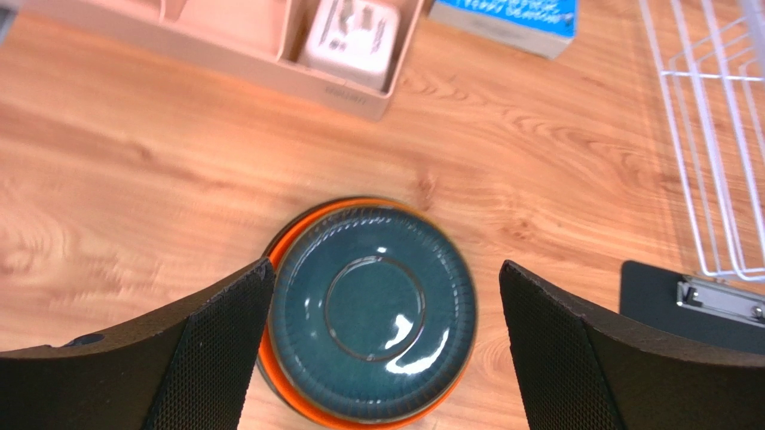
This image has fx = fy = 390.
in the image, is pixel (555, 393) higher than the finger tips No.
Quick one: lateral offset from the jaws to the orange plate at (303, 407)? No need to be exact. Left by 5 cm.
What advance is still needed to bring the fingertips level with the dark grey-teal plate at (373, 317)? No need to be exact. 4 cm.
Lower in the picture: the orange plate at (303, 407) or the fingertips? The orange plate at (303, 407).
